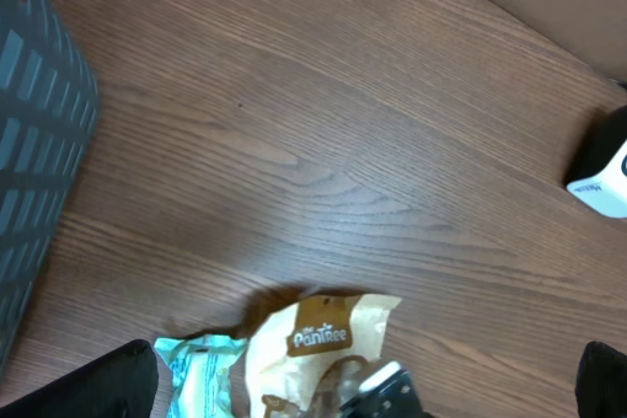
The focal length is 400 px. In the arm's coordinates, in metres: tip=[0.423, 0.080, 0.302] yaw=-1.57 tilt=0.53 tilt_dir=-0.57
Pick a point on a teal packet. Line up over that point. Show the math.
Teal packet: pixel (199, 358)
Where the gripper would land: (264, 251)
Offset right in the picture ≈ -0.057 m
Offset up in the picture ≈ -0.089 m
Picture right, in the arm's axes = (cos(yaw), sin(yaw)) = (cos(-1.57), sin(-1.57)) = (0.001, -1.000)
Picture up, in the arm's axes = (-sin(yaw), cos(yaw)) = (1.000, 0.001)
Move = offset right * picture right + offset up * picture up = -0.057 * (0.001, -1.000) + (-0.089) * (1.000, 0.001) = (-0.089, 0.057) m
Target = tip + move = (0.423, 0.080) + (-0.089, 0.057) = (0.334, 0.137) m
Distance to move = sqrt((-0.089)^2 + 0.057^2) = 0.106 m
Lined up before the move (within 0.02 m)? 0.106 >= 0.02, so no
